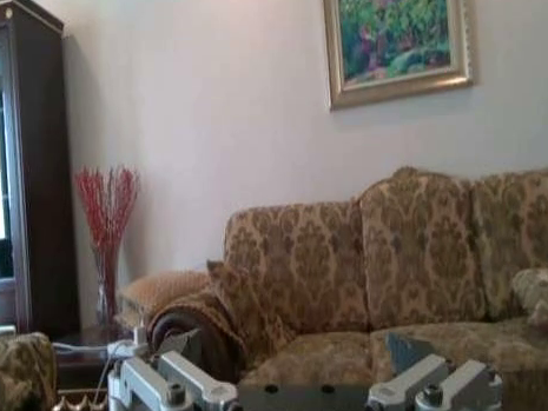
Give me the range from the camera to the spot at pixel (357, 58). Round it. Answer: 2.3 m
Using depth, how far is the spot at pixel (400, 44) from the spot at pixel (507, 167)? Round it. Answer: 0.8 m
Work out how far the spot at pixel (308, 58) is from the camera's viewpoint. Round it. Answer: 2.3 m
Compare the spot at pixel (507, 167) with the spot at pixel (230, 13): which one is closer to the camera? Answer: the spot at pixel (507, 167)
